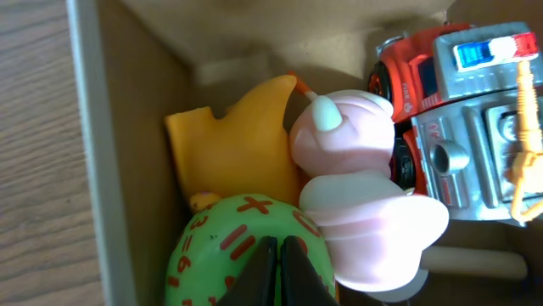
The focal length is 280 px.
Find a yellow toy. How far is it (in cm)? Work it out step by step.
Location: (529, 161)
Edges: (526, 221), (531, 74)
Apparent size = sqrt((531 - 526)^2 + (221 - 74)^2) = 147 px
True size: about 5.5 cm
Distance = focal length * true size / apparent size = 280 * 5.5 / 147 = 10.5 cm
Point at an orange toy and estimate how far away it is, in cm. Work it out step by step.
Location: (231, 149)
Edges: (171, 145), (287, 140)
Apparent size = sqrt((287 - 171)^2 + (145 - 140)^2) = 116 px
True size: about 5.8 cm
Distance = focal length * true size / apparent size = 280 * 5.8 / 116 = 14.0 cm
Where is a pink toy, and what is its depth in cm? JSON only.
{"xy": [379, 224], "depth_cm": 10.8}
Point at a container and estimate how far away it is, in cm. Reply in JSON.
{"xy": [238, 41], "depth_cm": 16.9}
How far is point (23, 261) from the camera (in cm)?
18.8
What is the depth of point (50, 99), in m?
0.197
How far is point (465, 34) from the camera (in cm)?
11.8
